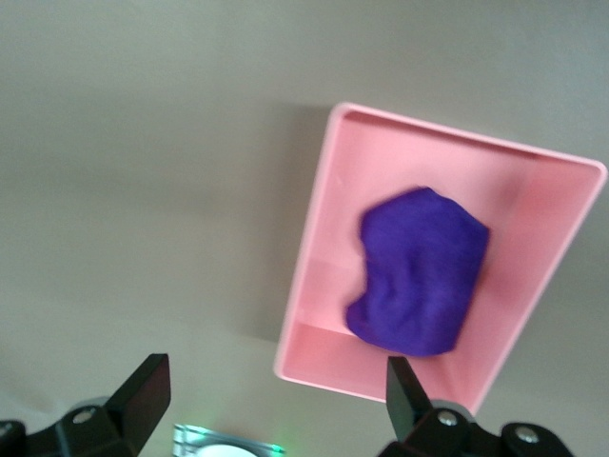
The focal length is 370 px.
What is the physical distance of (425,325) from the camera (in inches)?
18.78

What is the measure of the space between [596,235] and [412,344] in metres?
0.259

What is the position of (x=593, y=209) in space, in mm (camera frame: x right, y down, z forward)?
(337, -24, 429)

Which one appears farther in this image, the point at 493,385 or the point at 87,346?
the point at 87,346

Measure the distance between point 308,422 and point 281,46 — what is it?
560 millimetres

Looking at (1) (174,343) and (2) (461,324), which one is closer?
(2) (461,324)

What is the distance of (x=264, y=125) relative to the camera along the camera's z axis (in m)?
0.427

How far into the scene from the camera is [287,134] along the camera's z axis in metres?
0.428

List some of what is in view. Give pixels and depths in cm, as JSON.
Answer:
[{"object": "pink bin", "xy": [324, 239], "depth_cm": 47.5}, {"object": "cloth", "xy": [423, 271], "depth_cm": 45.8}]

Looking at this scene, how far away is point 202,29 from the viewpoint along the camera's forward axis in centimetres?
39.3

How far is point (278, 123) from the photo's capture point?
0.424m

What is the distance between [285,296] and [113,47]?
0.367m

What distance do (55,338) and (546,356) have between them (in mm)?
747

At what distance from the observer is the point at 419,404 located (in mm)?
114

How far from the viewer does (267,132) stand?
0.430 m

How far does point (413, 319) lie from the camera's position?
1.564 feet

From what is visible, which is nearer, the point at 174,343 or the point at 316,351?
the point at 316,351

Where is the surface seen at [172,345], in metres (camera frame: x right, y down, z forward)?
(-0.209, 0.179, 0.570)
